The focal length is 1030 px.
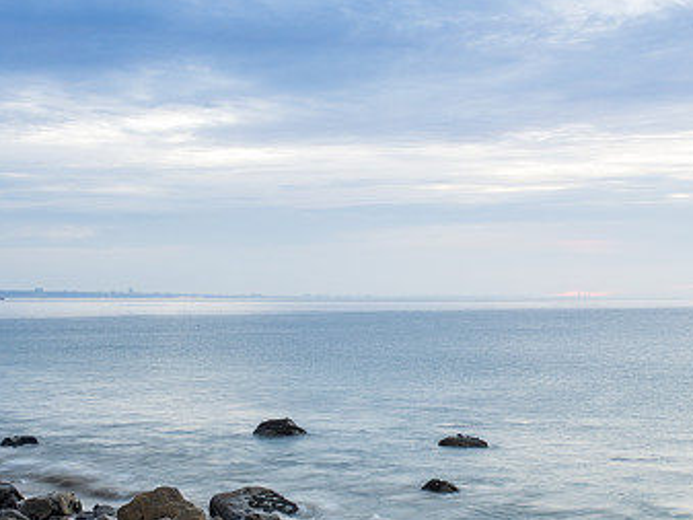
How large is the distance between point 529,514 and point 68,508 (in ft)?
42.9

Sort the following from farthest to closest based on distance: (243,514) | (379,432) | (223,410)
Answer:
(223,410) → (379,432) → (243,514)

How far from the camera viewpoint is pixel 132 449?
44721mm

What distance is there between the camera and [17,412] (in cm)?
5914

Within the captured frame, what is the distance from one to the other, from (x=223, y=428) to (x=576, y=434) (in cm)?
1717

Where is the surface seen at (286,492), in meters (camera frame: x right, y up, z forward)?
(-1.92, -7.78, 34.52)

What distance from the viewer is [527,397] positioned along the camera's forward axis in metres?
65.1

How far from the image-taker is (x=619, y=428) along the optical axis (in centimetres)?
4875

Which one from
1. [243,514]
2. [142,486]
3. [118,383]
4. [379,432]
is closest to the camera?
[243,514]

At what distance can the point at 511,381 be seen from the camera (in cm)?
7742

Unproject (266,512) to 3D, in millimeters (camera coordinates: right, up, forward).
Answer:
(-2243, -7292, 29806)

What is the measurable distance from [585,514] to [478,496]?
426cm

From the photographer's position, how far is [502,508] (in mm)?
30724

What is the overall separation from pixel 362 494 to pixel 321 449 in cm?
999

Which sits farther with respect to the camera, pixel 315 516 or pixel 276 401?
pixel 276 401

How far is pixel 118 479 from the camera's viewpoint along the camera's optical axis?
124 feet

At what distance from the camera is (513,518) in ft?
96.0

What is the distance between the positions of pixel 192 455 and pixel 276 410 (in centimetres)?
1613

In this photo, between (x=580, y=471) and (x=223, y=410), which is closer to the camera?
(x=580, y=471)

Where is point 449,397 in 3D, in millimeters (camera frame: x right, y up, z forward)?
(6587, -8859, 65084)

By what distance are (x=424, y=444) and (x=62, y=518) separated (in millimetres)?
19148

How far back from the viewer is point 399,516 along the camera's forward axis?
30.0m
